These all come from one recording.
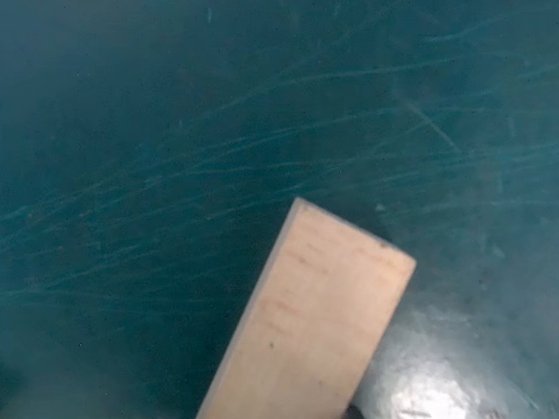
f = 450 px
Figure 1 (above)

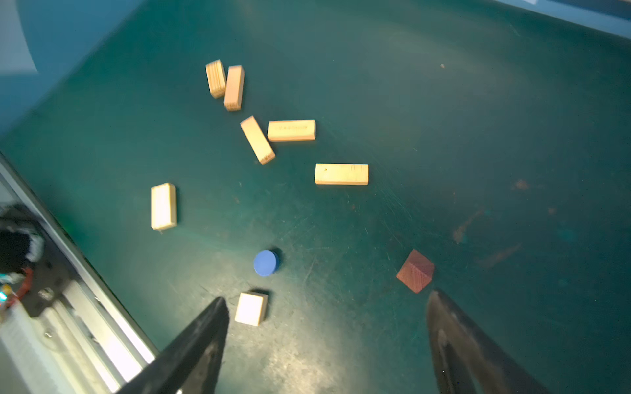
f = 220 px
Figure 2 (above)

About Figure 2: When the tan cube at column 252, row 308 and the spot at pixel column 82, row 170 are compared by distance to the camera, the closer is the tan cube at column 252, row 308.
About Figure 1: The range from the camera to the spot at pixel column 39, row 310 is 10.3 centimeters.
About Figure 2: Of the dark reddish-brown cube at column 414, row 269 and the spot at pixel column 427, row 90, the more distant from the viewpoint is the spot at pixel column 427, row 90.
